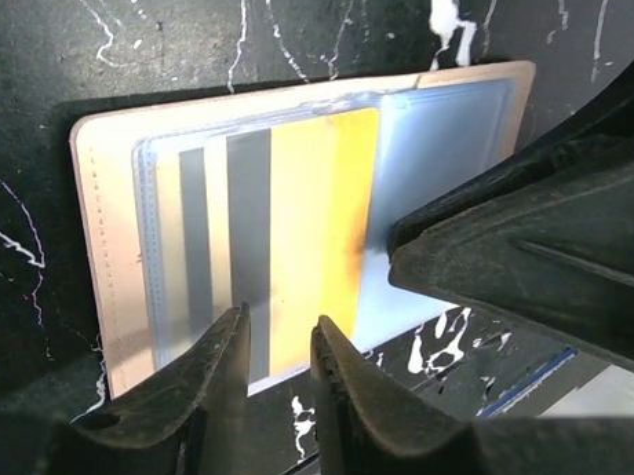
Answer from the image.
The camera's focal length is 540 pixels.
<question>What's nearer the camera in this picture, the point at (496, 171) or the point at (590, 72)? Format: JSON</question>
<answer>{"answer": "point at (496, 171)"}</answer>
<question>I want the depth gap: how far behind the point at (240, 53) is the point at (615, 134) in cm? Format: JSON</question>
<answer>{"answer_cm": 2.7}</answer>
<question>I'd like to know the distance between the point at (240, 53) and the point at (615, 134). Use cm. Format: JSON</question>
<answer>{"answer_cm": 10.7}</answer>
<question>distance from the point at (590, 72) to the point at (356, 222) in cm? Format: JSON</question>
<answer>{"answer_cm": 12.9}</answer>
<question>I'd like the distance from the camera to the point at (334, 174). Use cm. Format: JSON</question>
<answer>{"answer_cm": 16.0}</answer>
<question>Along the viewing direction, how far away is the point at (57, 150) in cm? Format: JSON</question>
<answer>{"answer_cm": 11.5}</answer>
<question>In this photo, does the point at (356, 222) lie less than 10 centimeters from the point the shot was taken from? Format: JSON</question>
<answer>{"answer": false}</answer>
